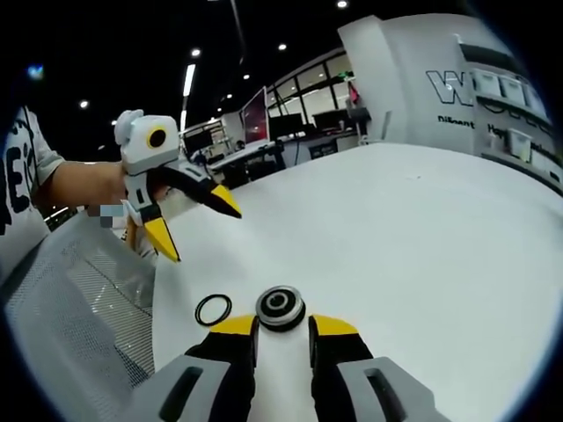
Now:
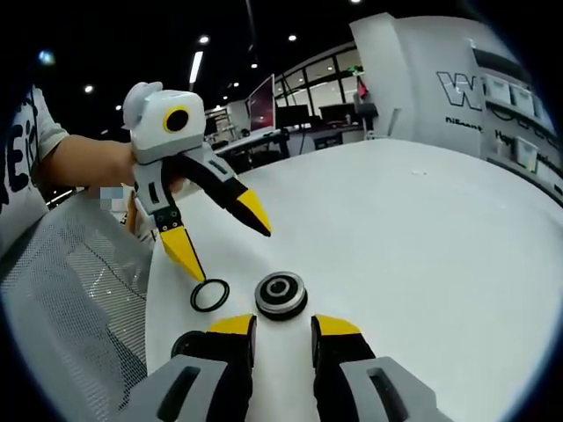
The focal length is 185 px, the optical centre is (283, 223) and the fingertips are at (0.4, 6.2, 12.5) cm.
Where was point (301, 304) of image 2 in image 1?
[299, 316]
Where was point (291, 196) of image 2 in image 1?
[287, 208]
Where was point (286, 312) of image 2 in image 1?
[285, 324]
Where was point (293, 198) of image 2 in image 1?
[289, 210]
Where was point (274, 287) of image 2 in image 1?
[274, 301]
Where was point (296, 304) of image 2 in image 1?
[294, 316]
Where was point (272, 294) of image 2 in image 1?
[271, 307]
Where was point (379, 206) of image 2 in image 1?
[373, 213]
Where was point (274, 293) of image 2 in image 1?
[273, 306]
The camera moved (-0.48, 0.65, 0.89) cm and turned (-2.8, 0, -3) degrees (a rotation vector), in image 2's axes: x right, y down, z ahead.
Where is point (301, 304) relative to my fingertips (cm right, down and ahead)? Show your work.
Same point in image 1: (299, 316)
Lens distortion: small
With the camera's turn undone = (299, 316) rotated by (2.8, 0, 3) degrees = (294, 306)
Shift in x = 294 - 301 = -7 px, too small to triangulate
Depth ~ 13.5 cm
Right of the camera ~ 1.4 cm
Down from the camera ~ 6.3 cm
Offset = (right, down, depth) - fingertips = (1.4, 6.3, 13.5) - (0.4, 6.2, 12.5) = (1.0, 0.1, 1.0) cm
Between the fingers? maybe
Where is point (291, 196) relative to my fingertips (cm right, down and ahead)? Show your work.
Same point in image 1: (287, 208)
Lens distortion: small
With the camera's turn undone = (287, 208) rotated by (2.8, 0, 3) degrees = (288, 199)
Shift in x = 288 - 291 = -3 px, too small to triangulate
Depth ~ 35.1 cm
Right of the camera = (x - centre x) * depth / focal length = (291 - 283) * 35.1 / 185 = 1.5 cm
Down from the camera = (y - centre y) * depth / focal length = (196 - 223) * 35.1 / 185 = -5.1 cm
Offset = (right, down, depth) - fingertips = (1.5, -5.1, 35.1) - (0.4, 6.2, 12.5) = (1.1, -11.3, 22.6) cm
Between the fingers? no
